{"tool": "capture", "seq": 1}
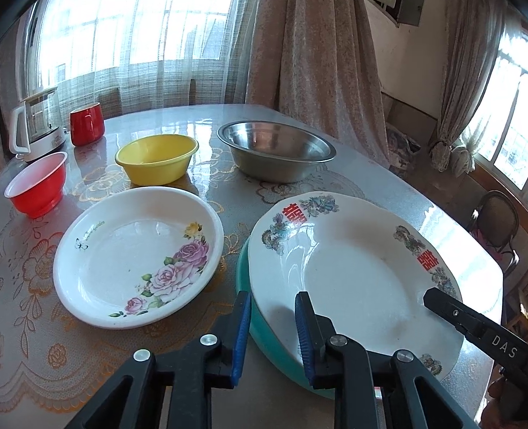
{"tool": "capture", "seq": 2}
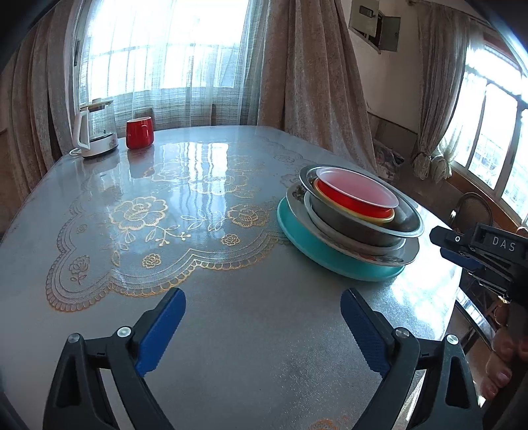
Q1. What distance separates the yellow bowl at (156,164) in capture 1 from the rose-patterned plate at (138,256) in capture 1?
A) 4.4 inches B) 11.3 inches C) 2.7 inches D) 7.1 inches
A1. A)

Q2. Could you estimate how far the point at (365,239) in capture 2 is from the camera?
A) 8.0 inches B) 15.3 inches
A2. A)

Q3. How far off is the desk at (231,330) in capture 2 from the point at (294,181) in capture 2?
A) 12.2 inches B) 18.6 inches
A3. A)

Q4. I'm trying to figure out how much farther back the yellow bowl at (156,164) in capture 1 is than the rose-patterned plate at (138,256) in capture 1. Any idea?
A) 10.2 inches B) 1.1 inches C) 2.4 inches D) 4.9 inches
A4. C)

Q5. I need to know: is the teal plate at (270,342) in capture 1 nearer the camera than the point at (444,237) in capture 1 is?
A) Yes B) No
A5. A)

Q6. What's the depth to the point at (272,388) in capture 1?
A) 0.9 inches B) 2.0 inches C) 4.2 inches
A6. C)

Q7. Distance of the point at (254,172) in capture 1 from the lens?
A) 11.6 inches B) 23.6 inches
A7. A)

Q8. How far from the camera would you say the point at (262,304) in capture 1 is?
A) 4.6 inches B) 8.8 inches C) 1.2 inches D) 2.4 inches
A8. A)

